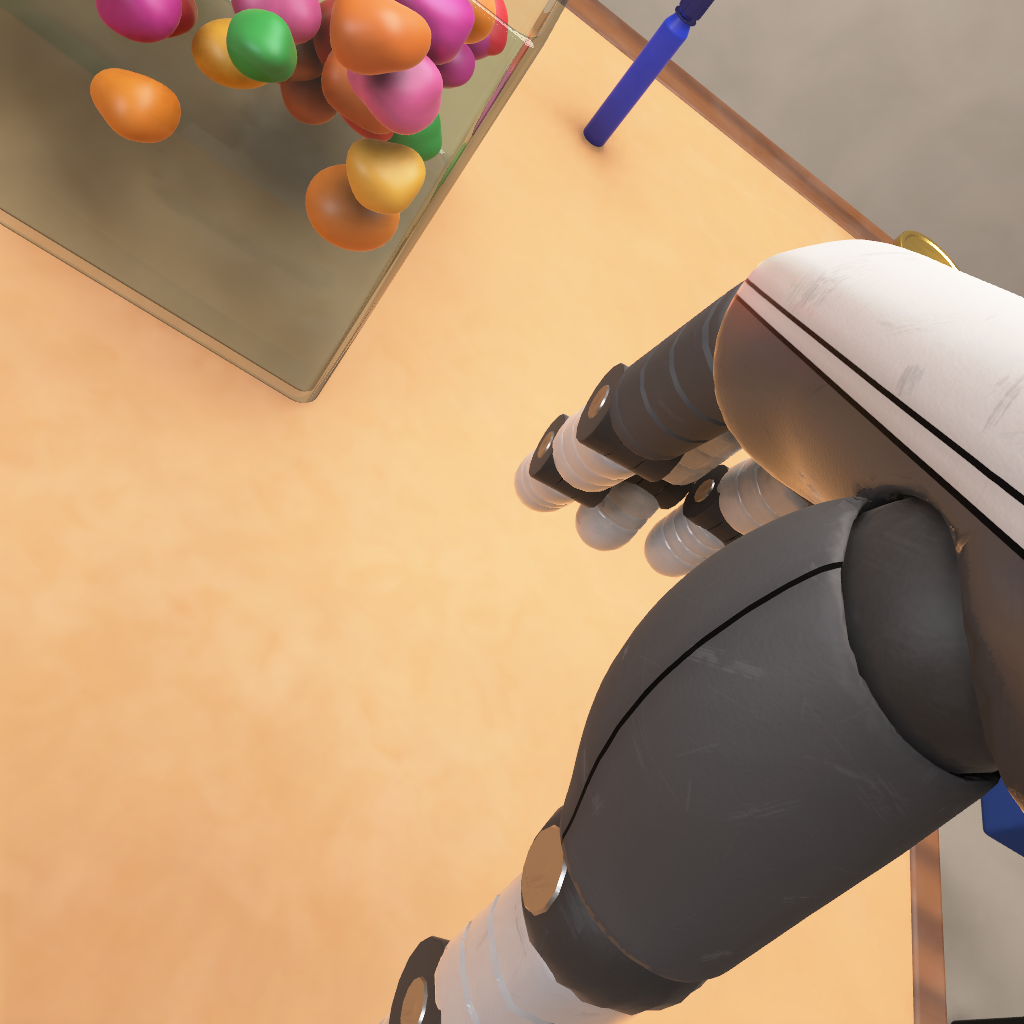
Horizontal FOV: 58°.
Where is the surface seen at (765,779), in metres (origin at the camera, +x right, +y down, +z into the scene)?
(0.028, 0.030, 0.103)

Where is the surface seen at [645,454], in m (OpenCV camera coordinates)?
(0.032, -0.014, 0.217)

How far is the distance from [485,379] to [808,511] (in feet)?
1.596

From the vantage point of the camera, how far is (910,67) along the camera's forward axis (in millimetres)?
2296

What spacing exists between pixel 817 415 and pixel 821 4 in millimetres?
2552

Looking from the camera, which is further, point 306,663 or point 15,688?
point 306,663

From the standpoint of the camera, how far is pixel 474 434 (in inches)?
22.00

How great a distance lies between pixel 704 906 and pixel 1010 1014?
1884mm

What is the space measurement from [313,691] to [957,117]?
2.540 m

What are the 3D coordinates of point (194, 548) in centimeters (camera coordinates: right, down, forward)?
(-14.9, 1.7, 43.1)

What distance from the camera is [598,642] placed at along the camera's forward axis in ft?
1.748

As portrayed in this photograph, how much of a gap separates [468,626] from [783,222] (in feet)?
2.039

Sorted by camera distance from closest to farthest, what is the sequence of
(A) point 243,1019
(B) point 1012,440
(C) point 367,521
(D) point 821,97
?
(B) point 1012,440 < (A) point 243,1019 < (C) point 367,521 < (D) point 821,97

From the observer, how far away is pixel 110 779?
0.367 meters

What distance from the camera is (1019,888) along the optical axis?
1.755 metres

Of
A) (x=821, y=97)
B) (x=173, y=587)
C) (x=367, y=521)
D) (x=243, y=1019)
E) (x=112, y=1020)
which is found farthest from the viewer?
(x=821, y=97)

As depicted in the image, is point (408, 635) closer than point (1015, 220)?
Yes

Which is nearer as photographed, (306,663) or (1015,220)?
(306,663)

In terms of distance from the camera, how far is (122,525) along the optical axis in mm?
418

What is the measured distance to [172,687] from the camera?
39.6cm

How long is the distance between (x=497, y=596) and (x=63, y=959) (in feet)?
0.862

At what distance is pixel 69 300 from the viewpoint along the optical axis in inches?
18.02

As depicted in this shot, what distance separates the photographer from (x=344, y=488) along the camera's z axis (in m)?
0.491
